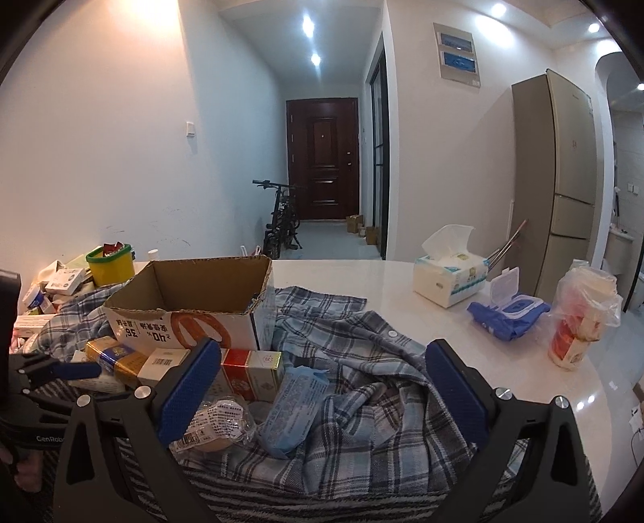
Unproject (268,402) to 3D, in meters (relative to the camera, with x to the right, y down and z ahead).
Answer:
(-0.052, 0.134, 0.219)

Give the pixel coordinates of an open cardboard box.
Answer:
(189, 306)

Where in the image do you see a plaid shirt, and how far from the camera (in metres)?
(362, 386), 0.217 metres

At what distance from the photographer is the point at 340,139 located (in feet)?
12.197

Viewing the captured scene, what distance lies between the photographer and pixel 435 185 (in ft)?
4.705

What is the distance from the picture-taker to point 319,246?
305.7cm

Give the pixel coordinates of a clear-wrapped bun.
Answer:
[213, 422]

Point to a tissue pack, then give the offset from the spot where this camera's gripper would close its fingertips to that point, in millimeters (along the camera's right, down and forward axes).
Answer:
(450, 277), offset (205, -22, 227)

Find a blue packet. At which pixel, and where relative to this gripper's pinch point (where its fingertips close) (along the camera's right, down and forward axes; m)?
(294, 410), offset (-0.021, 0.072, 0.038)

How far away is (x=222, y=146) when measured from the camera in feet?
5.291

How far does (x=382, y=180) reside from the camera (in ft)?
8.306

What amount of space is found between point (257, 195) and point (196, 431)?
8.583 feet

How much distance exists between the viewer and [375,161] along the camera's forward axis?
2831 mm

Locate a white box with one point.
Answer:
(162,366)

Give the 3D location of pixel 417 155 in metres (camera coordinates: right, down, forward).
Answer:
(0.614, -0.723, 1.371)

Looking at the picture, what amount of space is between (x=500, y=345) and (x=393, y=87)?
168.3 cm

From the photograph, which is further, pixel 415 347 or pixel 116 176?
pixel 116 176

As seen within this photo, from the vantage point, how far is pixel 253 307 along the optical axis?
8.54 inches

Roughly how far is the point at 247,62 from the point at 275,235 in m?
1.846

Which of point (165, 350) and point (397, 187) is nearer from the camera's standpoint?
point (165, 350)

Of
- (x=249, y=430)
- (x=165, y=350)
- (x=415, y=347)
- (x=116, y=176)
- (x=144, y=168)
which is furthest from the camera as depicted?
(x=144, y=168)

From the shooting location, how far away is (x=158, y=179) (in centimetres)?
97.4

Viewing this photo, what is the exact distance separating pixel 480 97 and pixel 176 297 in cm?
198.1
